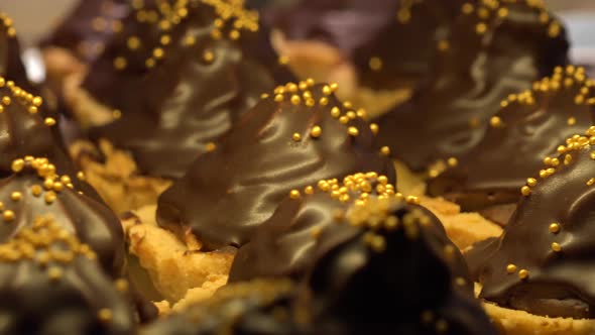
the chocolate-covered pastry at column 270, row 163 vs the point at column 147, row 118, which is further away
point at column 147, row 118
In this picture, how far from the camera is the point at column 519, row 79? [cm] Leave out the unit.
32.8
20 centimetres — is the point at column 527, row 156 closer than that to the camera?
no
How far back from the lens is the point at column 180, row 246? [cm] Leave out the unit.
28.7
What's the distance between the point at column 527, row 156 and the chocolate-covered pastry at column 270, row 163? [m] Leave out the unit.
0.057
